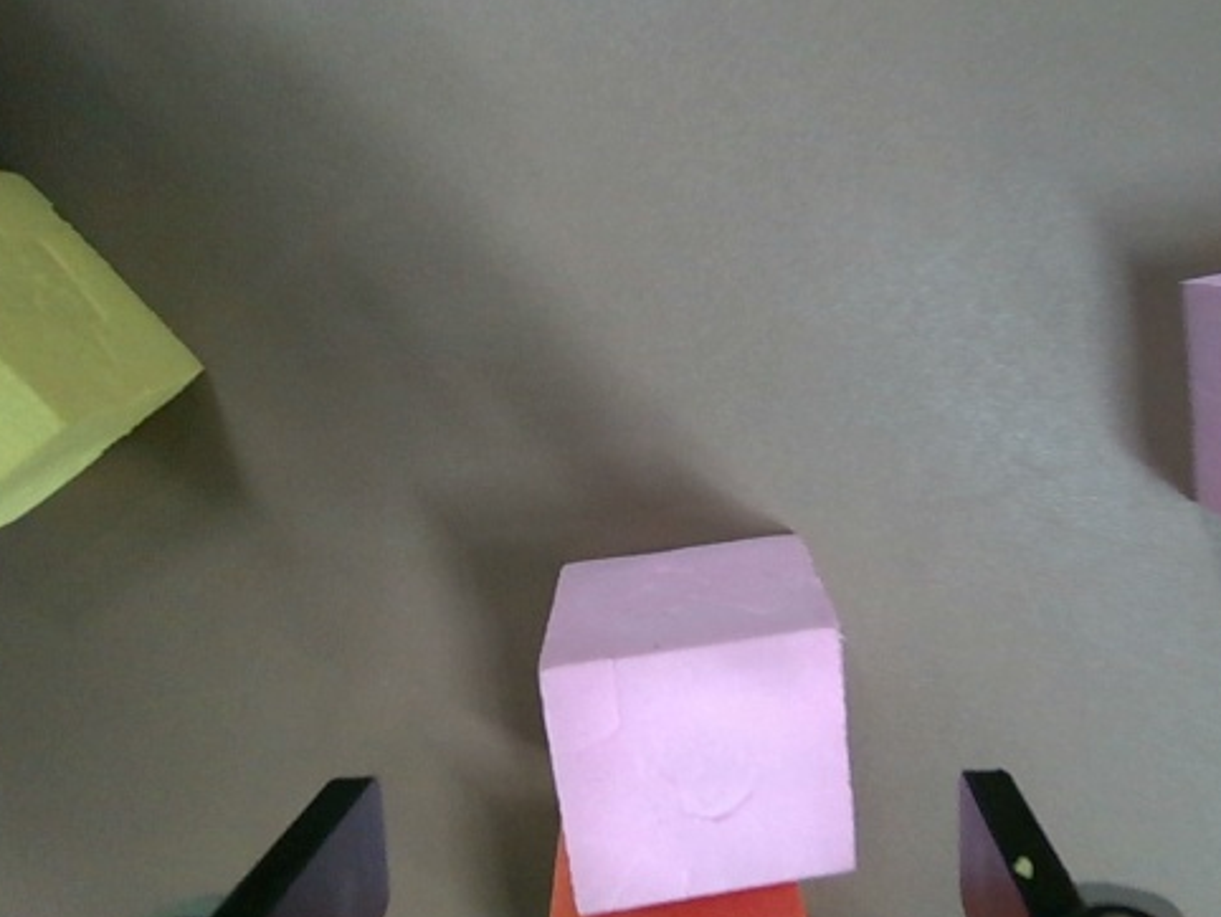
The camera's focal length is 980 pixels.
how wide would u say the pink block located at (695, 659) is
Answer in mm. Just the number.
61
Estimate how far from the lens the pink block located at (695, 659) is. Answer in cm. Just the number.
20.0
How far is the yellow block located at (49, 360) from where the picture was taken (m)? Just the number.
0.185
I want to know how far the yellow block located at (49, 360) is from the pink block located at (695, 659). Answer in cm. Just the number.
13.7
